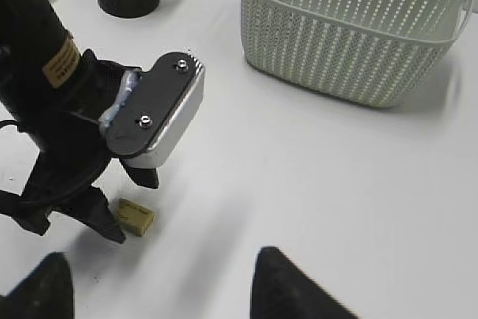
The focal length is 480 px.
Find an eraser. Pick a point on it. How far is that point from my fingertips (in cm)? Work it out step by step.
Where the fingertips would meet: pixel (164, 288), depth ≈ 12.1 cm
Eraser: pixel (136, 216), depth ≈ 38.2 cm
Ahead = object depth - fingertip depth = 38.2 - 12.1 = 26.1 cm
Right of the fingertips ≈ -2.4 cm
Down from the fingertips ≈ -0.2 cm
Distance = sqrt(ahead^2 + right^2 + down^2) = sqrt(26.1^2 + (-2.4)^2 + (-0.2)^2) = 26.2 cm
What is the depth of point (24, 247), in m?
0.38
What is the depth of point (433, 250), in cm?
38.4
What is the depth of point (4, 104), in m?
0.28
